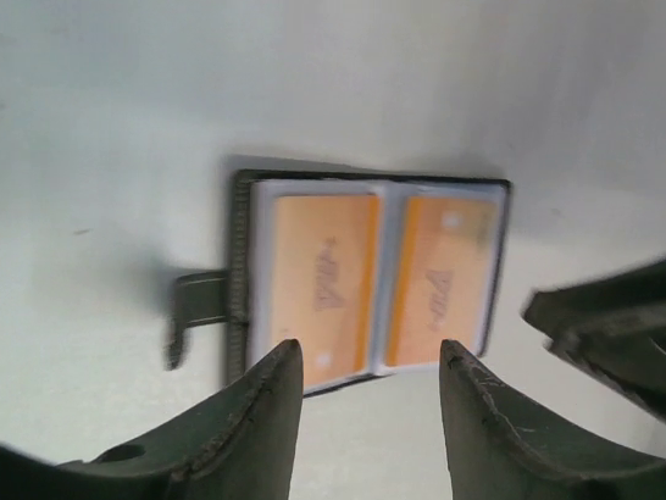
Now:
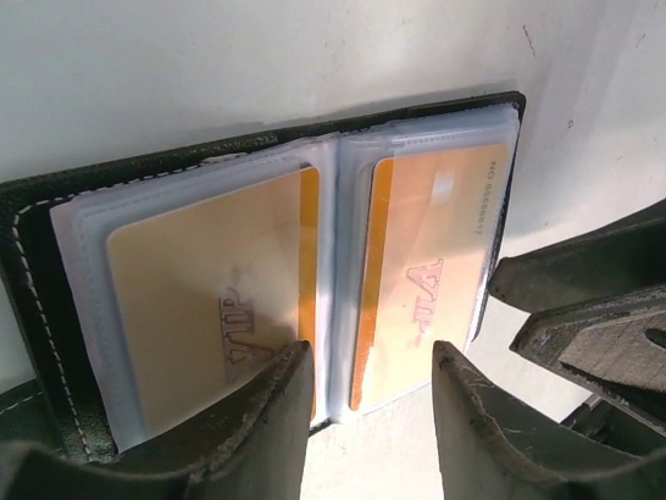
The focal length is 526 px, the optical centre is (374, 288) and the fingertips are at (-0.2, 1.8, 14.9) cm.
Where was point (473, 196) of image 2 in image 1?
[472, 231]
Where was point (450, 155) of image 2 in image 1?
[454, 202]
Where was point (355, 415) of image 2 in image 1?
[391, 371]
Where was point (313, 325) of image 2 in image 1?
[369, 292]
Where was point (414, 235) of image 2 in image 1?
[431, 248]
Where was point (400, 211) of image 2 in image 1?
[419, 230]
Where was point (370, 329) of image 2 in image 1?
[401, 306]
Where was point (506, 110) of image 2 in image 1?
[495, 187]
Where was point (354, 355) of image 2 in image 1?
[389, 323]
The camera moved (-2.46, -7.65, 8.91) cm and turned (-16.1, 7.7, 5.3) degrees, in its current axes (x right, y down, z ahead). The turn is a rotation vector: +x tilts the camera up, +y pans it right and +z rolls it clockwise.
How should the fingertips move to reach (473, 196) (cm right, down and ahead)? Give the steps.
Match in image 1: (472, 231)
Lens distortion: small
Without the rotation = (472, 231) rotated by (16.1, -7.7, -5.3) degrees = (391, 68)
Disparity in y = 68 - 196 = -128 px
Pixels from centre = 68 - 288 = -220 px
Depth = (focal length · move down - pixels from centre · move ahead) / disparity = (526 · (-7.65) - (-220) · 8.91) / (-128) = (-4023.9 - (-1960.2)) / (-128) = -2063.7 / (-128) = 16.1 cm
Right of the camera = (x - centre x) · depth / focal length = (473 - 374) · 16.1 / 526 = 3.0 cm
Down from the camera = (y - centre y) · depth / focal length = (196 - 288) · 16.1 / 526 = -2.8 cm
From the fingertips = (right, down, depth) - fingertips = (3.0, -2.8, 16.1) - (-0.2, 1.8, 14.9) = (3.2, -4.6, 1.2) cm
Would the fingertips close on that exact spot? no
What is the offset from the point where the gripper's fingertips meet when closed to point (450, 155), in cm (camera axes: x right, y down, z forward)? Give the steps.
Match in image 1: (454, 202)
Lens distortion: small
Without the rotation = (454, 202) rotated by (16.1, -7.7, -5.3) degrees = (370, 36)
Disparity in y = 36 - 155 = -119 px
Pixels from centre = 36 - 288 = -252 px
Depth = (focal length · move down - pixels from centre · move ahead) / disparity = (526 · (-7.65) - (-252) · 8.91) / (-119) = (-4023.9 - (-2245.32)) / (-119) = -1778.58 / (-119) = 14.9 cm
Right of the camera = (x - centre x) · depth / focal length = (450 - 374) · 14.9 / 526 = 2.2 cm
Down from the camera = (y - centre y) · depth / focal length = (155 - 288) · 14.9 / 526 = -3.8 cm
From the fingertips = (right, down, depth) - fingertips = (2.2, -3.8, 14.9) - (-0.2, 1.8, 14.9) = (2.4, -5.6, 0.0) cm
Would the fingertips close on that exact spot? no
